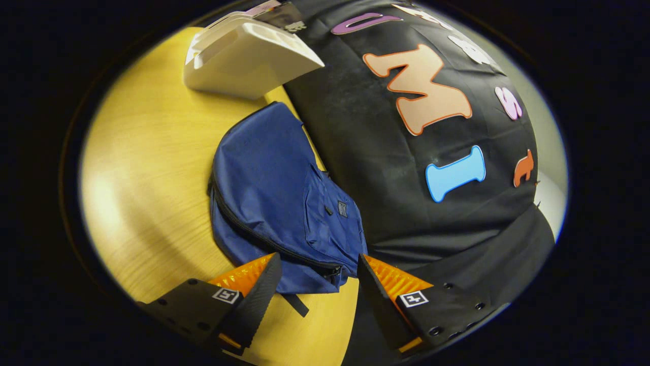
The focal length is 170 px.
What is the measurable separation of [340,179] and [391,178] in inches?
7.72

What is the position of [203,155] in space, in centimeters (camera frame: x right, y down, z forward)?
(-15.5, -4.7, 16.0)

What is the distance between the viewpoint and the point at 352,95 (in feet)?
1.635

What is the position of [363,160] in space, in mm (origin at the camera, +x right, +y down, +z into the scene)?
(140, -114, 581)

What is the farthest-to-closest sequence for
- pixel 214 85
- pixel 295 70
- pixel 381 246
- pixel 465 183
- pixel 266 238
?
pixel 381 246 → pixel 465 183 → pixel 295 70 → pixel 214 85 → pixel 266 238

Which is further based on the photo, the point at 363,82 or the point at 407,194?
the point at 407,194

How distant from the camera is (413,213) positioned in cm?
60.0

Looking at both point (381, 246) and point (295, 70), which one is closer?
point (295, 70)

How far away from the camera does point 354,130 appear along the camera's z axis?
552mm

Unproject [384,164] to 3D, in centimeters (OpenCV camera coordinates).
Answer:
(21.5, -9.7, 56.4)

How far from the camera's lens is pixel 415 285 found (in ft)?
0.249

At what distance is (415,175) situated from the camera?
1.794 ft

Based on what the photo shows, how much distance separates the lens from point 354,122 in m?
0.539

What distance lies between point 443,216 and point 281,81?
792 mm

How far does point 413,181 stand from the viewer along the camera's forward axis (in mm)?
558

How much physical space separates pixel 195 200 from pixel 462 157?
30.30 inches

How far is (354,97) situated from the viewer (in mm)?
500

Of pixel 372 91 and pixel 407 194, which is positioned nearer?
pixel 372 91

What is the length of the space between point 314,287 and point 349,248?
153 mm

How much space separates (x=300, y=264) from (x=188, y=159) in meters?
0.200

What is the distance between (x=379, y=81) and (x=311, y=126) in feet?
1.092

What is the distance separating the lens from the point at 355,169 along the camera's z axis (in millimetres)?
605

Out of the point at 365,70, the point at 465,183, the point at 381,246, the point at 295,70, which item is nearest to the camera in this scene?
the point at 295,70
